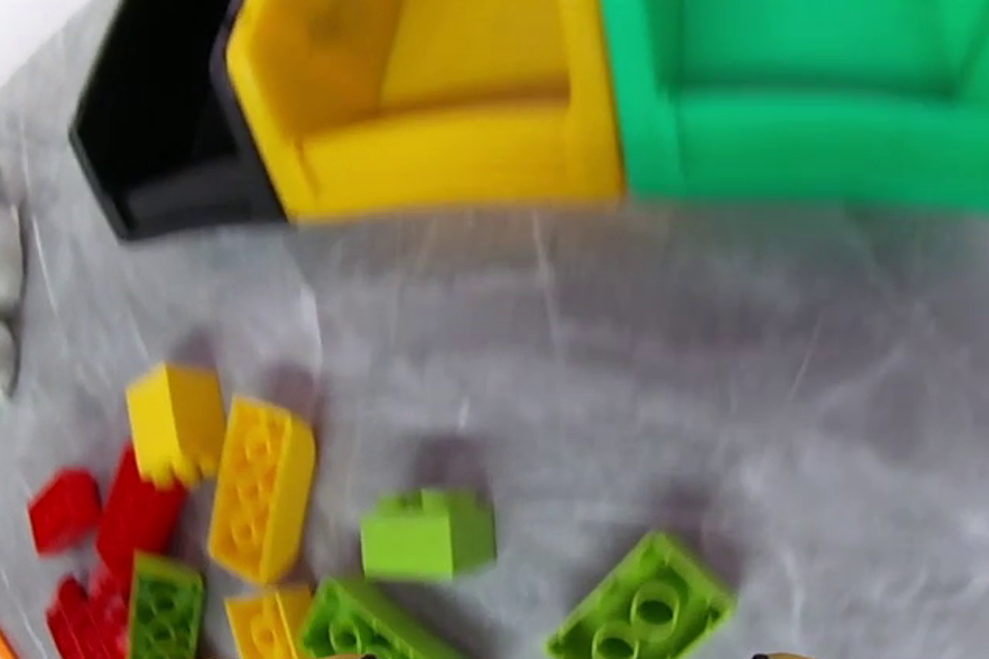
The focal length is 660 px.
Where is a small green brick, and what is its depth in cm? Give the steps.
Location: (430, 533)
Endpoints: (428, 489), (428, 580)
Size in the image = 580 - 489 = 91 px
Actual size ≈ 2.7 cm
Depth = focal length · actual size / size in the image = 660 · 2.7 / 91 = 19.6 cm
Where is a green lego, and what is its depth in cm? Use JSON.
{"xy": [659, 603], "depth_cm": 17.1}
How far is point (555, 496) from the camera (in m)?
0.204
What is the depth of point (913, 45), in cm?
18.0
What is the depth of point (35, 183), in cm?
36.8
